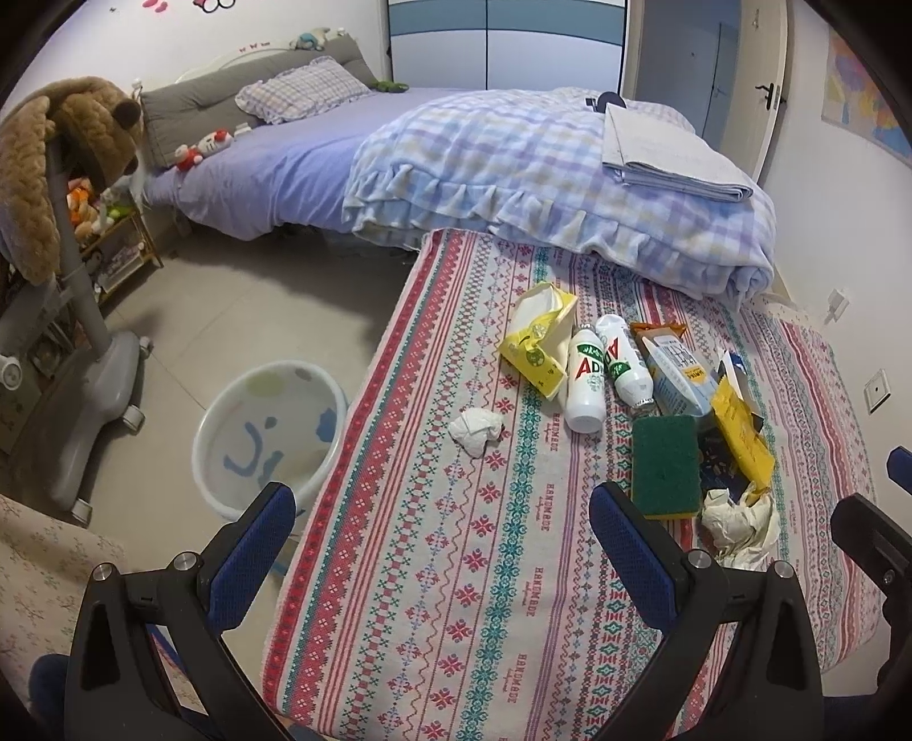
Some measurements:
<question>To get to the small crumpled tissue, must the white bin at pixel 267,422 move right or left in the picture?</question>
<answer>right</answer>
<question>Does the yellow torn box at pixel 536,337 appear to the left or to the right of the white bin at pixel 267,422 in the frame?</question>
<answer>right</answer>
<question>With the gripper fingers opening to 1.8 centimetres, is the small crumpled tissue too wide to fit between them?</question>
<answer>Yes.</answer>
